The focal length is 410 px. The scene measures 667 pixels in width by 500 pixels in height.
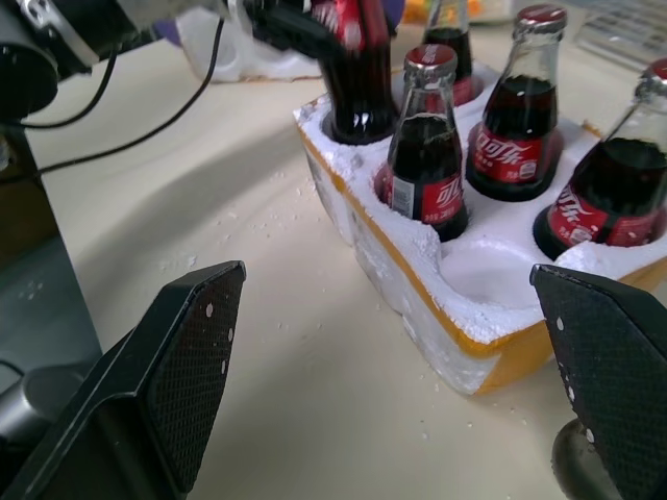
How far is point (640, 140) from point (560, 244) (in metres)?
0.074

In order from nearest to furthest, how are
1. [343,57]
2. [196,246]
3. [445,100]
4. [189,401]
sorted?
[189,401]
[445,100]
[343,57]
[196,246]

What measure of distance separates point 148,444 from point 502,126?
0.885 feet

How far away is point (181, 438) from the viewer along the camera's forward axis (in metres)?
0.065

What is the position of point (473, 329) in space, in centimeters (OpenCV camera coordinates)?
(7.2, 4.0, 20.5)

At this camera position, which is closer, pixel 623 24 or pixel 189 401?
pixel 189 401

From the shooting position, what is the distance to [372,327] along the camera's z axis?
0.320 metres

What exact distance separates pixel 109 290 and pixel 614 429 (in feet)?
1.296

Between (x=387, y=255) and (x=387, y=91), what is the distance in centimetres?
12.9

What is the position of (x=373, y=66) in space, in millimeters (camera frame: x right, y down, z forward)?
(31, -129, 288)

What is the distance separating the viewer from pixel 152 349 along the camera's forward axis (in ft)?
0.203

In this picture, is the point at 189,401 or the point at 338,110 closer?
the point at 189,401

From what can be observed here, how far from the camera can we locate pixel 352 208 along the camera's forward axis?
0.296 m

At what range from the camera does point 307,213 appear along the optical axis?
1.341ft

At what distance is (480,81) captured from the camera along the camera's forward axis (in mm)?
345

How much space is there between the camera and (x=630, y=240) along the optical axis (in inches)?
9.07

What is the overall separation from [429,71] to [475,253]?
0.118 meters

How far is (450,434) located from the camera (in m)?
0.265

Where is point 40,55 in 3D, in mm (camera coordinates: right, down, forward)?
(-181, -122, 255)

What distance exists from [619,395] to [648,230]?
0.695 ft

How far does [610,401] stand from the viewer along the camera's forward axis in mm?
72

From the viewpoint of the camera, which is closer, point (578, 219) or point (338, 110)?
point (578, 219)

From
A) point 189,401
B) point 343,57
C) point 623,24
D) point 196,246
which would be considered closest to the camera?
point 189,401
